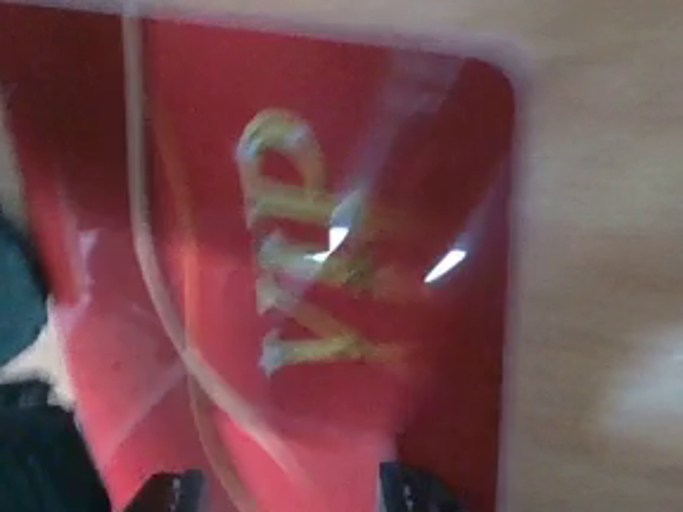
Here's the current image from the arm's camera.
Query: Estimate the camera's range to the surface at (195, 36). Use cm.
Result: 7.8 cm
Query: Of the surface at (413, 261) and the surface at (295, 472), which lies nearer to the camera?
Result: the surface at (413, 261)
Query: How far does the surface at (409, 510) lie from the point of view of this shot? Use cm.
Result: 8.5 cm
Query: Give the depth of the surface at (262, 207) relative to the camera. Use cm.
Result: 8.5 cm
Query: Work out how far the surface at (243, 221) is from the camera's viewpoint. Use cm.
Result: 8.7 cm
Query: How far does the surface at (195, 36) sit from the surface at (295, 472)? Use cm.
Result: 5.1 cm
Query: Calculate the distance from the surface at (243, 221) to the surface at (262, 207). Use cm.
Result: 0.3 cm
